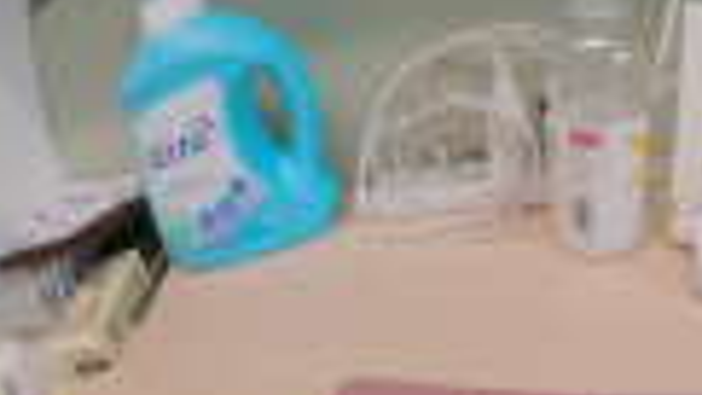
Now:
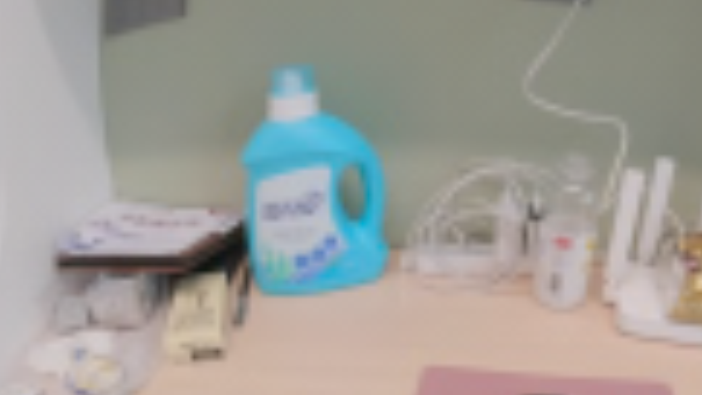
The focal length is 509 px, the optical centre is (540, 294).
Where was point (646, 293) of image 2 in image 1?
out of view
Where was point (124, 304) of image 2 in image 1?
[31, 308]
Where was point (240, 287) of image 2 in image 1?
[159, 267]
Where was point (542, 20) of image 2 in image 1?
out of view
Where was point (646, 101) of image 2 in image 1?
out of view
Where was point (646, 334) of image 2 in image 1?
out of view
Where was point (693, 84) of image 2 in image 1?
out of view
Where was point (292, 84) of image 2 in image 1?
out of view
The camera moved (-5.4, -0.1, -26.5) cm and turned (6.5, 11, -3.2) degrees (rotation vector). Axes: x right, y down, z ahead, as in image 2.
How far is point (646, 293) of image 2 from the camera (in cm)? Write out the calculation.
Match in image 1: out of view, so can't triangulate
Depth ≈ 62.0 cm
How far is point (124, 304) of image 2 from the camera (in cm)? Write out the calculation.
Match in image 1: (31, 308)
Lens distortion: too large to triangulate
Depth ≈ 45.8 cm
